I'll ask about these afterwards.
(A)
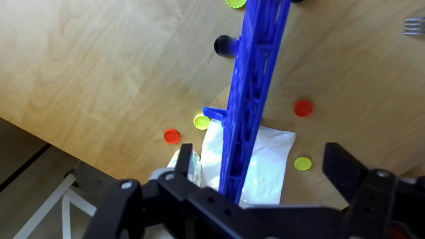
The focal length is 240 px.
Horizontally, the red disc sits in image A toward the right.
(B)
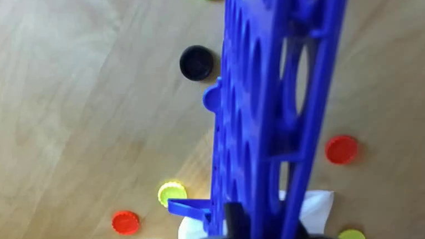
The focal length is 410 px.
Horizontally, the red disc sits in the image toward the right.
